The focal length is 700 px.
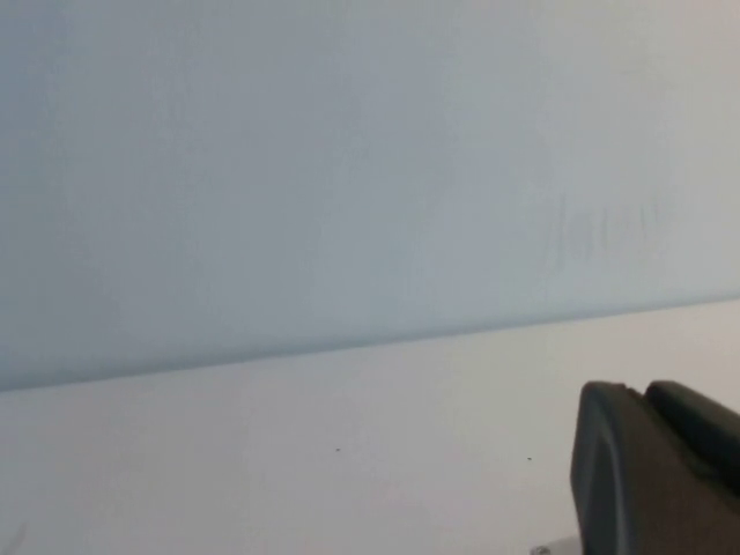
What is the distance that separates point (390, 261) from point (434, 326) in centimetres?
8.8

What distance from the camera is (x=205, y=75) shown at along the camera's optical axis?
23.80 inches

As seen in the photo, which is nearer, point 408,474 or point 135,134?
point 408,474

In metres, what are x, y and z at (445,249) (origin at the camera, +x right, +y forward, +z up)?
(0.073, 0.700, 0.035)

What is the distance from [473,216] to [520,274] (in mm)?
84

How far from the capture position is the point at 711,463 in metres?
0.088

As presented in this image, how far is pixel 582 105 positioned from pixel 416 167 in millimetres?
166

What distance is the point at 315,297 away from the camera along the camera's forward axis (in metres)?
0.699

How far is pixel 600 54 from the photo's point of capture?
650 millimetres

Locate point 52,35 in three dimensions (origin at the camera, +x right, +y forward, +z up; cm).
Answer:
(-25.9, 57.5, 20.2)

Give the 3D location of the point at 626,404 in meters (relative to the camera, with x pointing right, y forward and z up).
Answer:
(0.037, 0.105, -0.018)

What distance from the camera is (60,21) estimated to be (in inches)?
22.51

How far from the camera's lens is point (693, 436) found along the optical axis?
9.5 cm

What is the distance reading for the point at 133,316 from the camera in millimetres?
679

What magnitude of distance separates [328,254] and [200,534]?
30.7 cm

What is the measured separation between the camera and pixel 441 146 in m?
0.659

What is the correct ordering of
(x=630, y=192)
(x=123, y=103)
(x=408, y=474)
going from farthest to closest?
(x=630, y=192) → (x=123, y=103) → (x=408, y=474)

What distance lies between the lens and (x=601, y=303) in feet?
2.459

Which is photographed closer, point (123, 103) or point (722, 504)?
point (722, 504)

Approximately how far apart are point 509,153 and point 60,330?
0.459m

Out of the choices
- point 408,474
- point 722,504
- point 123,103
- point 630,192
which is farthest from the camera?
point 630,192

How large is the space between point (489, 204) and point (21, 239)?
43.4 centimetres

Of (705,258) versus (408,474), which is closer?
(408,474)
